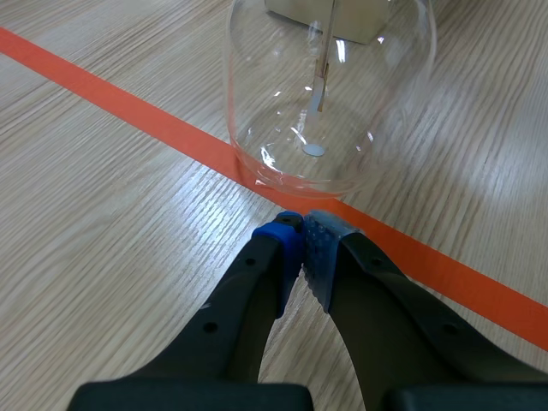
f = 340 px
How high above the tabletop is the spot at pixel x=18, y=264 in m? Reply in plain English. Its height is 0.000 m.
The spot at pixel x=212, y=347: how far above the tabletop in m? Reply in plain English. It's 0.085 m up.
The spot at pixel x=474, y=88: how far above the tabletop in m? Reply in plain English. It's 0.000 m up.
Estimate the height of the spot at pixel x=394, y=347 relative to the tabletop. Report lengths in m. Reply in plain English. Its height is 0.070 m.
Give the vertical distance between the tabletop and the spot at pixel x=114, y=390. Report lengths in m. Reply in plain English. Its height is 0.100 m.
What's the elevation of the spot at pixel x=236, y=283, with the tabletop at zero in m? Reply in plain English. Its height is 0.072 m.
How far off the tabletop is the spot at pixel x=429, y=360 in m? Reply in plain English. Its height is 0.082 m.
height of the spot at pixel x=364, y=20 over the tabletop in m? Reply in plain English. It's 0.019 m up.
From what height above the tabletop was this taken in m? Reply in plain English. The camera is at 0.149 m.
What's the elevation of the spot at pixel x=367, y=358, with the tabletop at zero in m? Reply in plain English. Its height is 0.055 m.
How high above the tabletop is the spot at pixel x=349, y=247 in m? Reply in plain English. It's 0.063 m up.
